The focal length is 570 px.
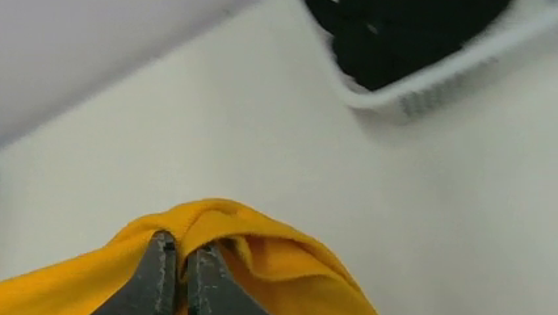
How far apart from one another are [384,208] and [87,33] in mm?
513

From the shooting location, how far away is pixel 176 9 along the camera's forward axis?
0.823m

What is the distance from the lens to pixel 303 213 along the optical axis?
23.35 inches

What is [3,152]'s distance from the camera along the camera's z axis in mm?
814

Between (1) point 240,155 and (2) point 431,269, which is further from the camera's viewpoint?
(1) point 240,155

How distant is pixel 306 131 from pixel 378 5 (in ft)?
0.488

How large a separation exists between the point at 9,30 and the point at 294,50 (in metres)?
0.411

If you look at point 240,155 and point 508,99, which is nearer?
point 508,99

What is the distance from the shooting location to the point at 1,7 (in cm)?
73.4

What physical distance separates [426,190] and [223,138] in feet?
0.782

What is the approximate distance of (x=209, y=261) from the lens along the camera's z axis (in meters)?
0.116

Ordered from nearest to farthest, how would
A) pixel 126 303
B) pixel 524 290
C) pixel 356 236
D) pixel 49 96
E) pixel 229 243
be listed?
pixel 126 303 → pixel 229 243 → pixel 524 290 → pixel 356 236 → pixel 49 96

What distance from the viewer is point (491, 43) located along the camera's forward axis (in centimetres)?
51.6

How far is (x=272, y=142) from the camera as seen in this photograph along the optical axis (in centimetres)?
64.8

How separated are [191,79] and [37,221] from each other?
0.280 metres

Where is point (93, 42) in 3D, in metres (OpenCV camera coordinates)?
(-0.281, -0.175, 0.834)

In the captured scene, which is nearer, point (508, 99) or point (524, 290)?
point (524, 290)

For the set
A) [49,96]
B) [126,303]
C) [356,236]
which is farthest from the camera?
[49,96]

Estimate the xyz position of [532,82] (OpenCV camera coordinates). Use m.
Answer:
(0.233, -0.070, 0.576)

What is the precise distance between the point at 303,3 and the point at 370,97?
0.479 ft

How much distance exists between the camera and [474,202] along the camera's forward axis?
540 millimetres

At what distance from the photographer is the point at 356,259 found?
551 millimetres

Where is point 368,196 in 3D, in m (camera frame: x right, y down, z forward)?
(0.084, 0.039, 0.578)
